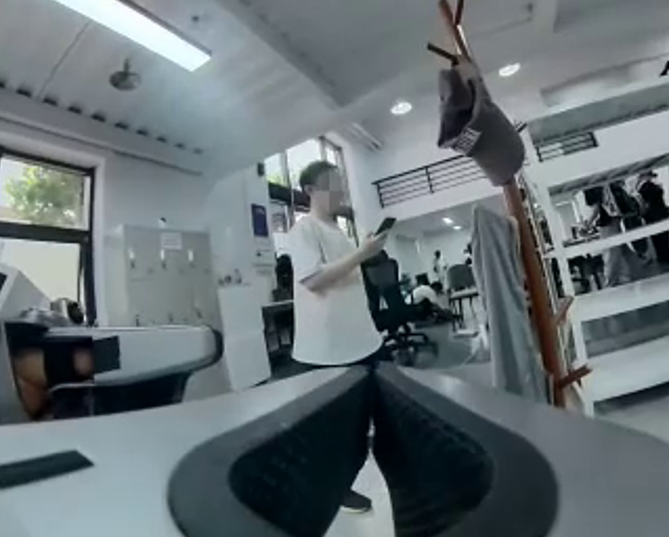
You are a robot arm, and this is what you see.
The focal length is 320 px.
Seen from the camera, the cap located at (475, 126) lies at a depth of 0.52m.
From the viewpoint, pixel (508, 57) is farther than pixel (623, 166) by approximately 0.74m.
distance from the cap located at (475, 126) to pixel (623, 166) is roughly 1.67m
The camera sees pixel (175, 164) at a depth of 3.34m.
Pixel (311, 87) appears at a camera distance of 2.32m.
